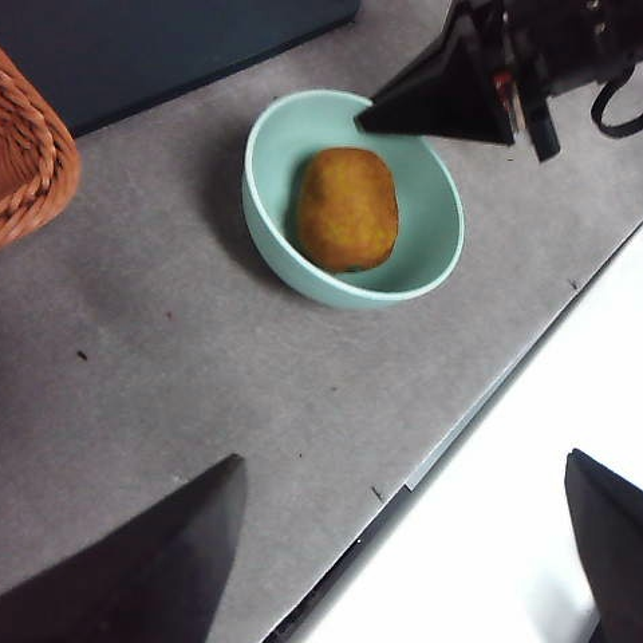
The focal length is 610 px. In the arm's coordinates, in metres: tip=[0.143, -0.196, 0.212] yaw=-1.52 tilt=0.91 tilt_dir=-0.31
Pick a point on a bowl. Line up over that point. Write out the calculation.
Bowl: pixel (425, 228)
Going straight down, the gripper lands at: (240, 563)
Gap right in the image ≈ 0.076 m
Gap up in the image ≈ 0.179 m
Image right, in the arm's axes = (cos(yaw), sin(yaw)) = (cos(-1.52), sin(-1.52)) = (0.051, -0.999)
Image up, in the arm's axes = (-sin(yaw), cos(yaw)) = (0.999, 0.051)
Move = gap right × image right + gap up × image up = 0.076 × (0.051, -0.999) + 0.179 × (0.999, 0.051) = (0.183, -0.067) m
Target = tip + move = (0.143, -0.196) + (0.183, -0.067) = (0.326, -0.263) m
Distance to move = √(0.183² + (-0.067)²) = 0.195 m
Lined up to begin with (within 0.02 m)? 0.195 ≥ 0.02, so no
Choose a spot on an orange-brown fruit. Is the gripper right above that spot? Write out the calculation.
Orange-brown fruit: pixel (347, 206)
Going straight down, the gripper lands at: (240, 563)
Gap right in the image ≈ 0.025 m
Gap up in the image ≈ 0.169 m
Image right, in the arm's axes = (cos(yaw), sin(yaw)) = (cos(-1.52), sin(-1.52)) = (0.051, -0.999)
Image up, in the arm's axes = (-sin(yaw), cos(yaw)) = (0.999, 0.051)
Move = gap right × image right + gap up × image up = 0.025 × (0.051, -0.999) + 0.169 × (0.999, 0.051) = (0.170, -0.016) m
Target = tip + move = (0.143, -0.196) + (0.170, -0.016) = (0.313, -0.212) m
Distance to move = √(0.170² + (-0.016)²) = 0.171 m
Lined up (within 0.02 m)? 0.171 ≥ 0.02, so no
